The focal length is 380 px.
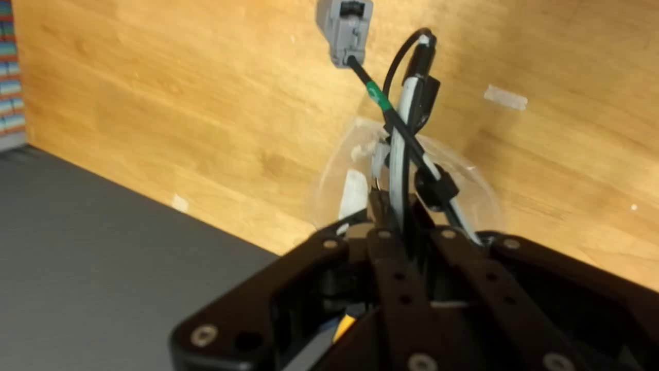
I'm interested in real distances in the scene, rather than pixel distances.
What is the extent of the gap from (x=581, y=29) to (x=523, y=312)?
351 mm

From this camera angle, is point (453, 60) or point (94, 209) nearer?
point (453, 60)

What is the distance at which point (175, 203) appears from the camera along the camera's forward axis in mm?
552

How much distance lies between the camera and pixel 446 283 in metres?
0.112

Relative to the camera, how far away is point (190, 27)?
0.433 metres

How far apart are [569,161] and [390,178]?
1.043 feet

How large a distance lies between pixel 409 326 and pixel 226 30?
0.423 m

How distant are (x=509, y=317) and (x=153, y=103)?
0.507 metres

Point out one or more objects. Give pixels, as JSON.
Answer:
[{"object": "cables", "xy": [399, 159]}, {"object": "grey connector", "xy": [346, 35]}]

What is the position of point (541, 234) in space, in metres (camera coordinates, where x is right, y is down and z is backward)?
(0.236, 0.053, -0.424)

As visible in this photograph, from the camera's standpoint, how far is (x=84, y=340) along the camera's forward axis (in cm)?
44.8

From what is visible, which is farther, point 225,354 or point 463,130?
point 463,130

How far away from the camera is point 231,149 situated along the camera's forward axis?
485 millimetres

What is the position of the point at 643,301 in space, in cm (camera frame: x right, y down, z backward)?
(7.9, 2.9, -9.5)

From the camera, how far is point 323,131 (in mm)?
440

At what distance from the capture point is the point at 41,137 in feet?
1.870

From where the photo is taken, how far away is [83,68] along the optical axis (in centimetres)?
49.5

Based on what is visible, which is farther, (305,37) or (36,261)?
(36,261)
